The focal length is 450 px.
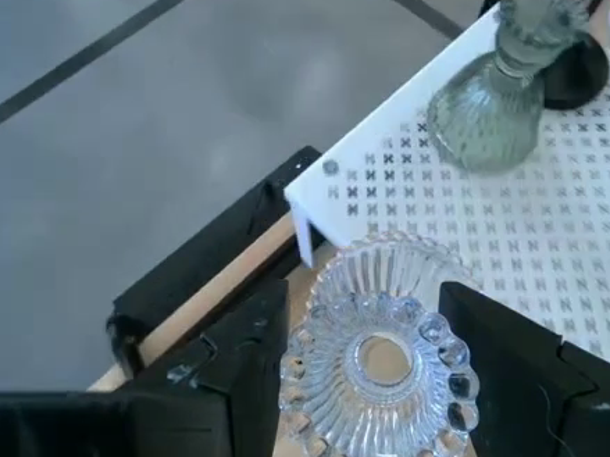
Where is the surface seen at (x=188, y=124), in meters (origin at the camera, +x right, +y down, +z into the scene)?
(-0.372, -0.334, 1.464)

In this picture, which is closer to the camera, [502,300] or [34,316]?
[502,300]

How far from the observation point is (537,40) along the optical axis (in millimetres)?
195

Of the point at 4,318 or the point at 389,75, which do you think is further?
the point at 389,75

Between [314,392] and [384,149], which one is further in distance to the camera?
[384,149]

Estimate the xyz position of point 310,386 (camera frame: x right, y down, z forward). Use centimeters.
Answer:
(0.1, 3.3, 9.3)

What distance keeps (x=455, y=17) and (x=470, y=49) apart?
1.470 m

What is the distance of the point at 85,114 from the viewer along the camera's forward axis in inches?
58.74

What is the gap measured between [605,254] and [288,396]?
224 mm

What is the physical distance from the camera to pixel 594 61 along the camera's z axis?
0.267 metres

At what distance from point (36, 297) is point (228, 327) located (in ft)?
4.621

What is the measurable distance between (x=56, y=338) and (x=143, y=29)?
107.7 centimetres

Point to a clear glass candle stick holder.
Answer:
[380, 361]

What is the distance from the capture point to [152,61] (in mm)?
1564

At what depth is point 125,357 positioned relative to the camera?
1.163 ft

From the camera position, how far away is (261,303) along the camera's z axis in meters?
0.092

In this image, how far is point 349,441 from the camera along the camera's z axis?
0.088 m

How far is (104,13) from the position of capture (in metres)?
1.644
